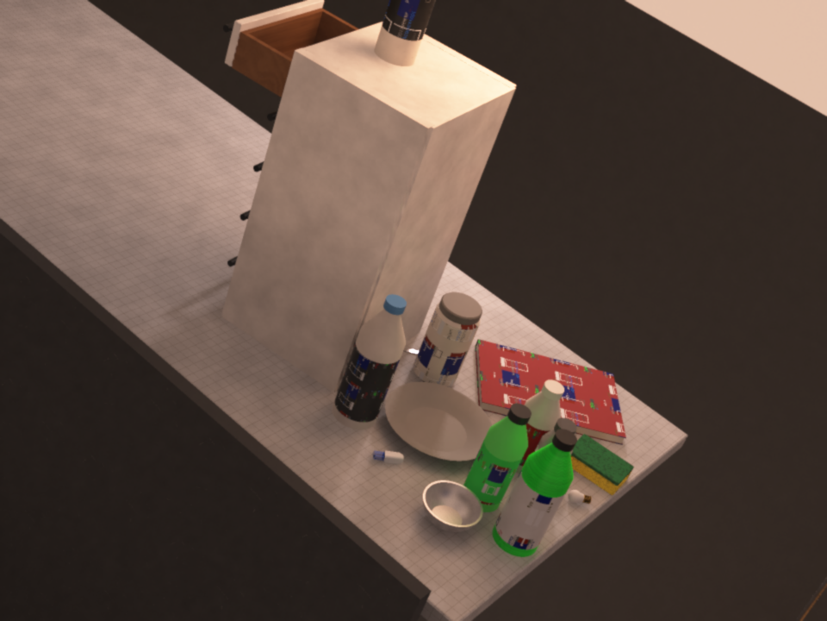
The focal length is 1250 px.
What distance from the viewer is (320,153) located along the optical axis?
5.661ft

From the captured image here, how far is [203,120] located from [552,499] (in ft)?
3.73

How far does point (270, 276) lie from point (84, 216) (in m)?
0.38

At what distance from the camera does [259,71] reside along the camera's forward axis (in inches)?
69.48

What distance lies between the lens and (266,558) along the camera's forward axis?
4.859 feet

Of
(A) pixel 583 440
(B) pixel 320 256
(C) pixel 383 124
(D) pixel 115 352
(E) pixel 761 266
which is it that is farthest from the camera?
(E) pixel 761 266

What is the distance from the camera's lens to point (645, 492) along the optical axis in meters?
3.27

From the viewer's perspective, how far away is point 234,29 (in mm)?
1759

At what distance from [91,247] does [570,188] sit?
281.5 cm

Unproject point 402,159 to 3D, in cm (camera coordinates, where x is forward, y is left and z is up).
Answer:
(165.9, 1.4, 20.0)

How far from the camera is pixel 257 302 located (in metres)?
1.89

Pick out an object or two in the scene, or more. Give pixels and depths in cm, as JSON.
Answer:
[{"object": "bowl", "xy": [451, 506], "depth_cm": 174.6}, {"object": "book", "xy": [527, 378], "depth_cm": 203.0}]

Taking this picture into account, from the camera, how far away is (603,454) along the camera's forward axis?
1.91 m

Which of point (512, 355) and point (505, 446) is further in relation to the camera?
point (512, 355)

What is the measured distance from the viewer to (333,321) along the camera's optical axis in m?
1.82

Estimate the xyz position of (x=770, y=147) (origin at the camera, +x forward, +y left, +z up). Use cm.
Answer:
(548.0, -156.1, 71.4)

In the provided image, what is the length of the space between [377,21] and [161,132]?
120.82 inches

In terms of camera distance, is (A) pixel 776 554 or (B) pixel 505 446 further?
(A) pixel 776 554
